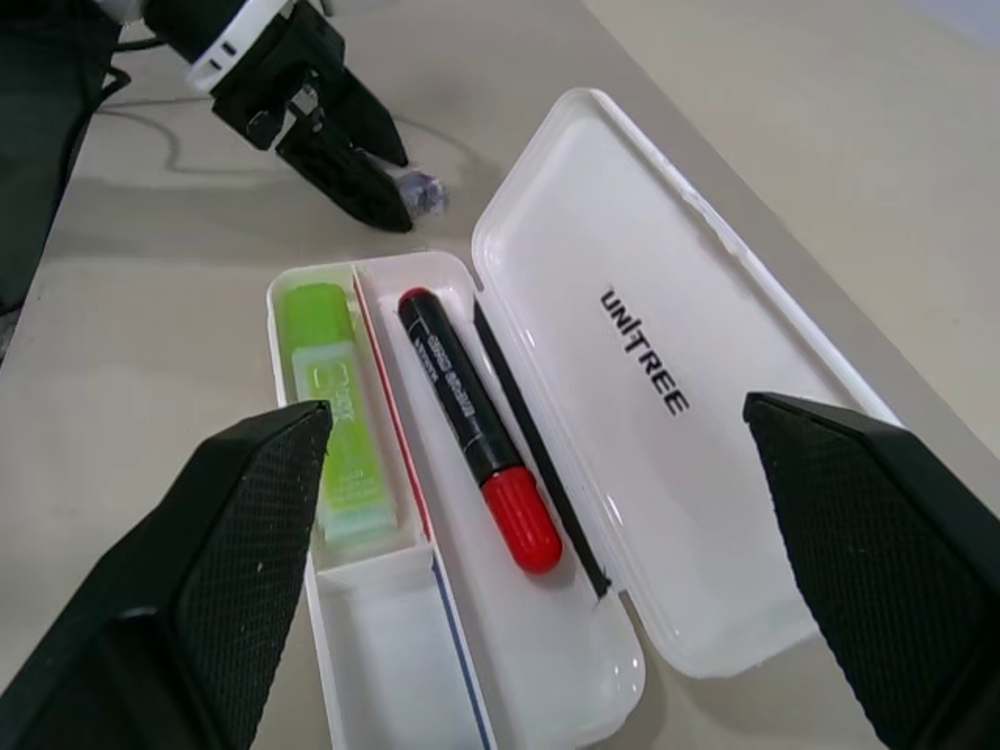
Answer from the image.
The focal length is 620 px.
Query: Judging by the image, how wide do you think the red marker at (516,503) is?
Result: From the image, the width of the red marker at (516,503) is estimated at 0.016m.
